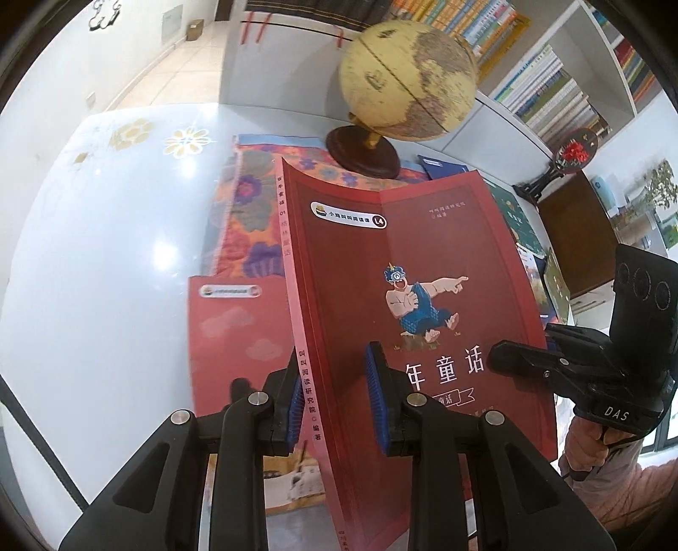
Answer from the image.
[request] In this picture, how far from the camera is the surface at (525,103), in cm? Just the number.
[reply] 40.9
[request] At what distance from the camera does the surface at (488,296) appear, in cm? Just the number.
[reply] 14.5
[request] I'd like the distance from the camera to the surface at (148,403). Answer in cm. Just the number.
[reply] 18.5
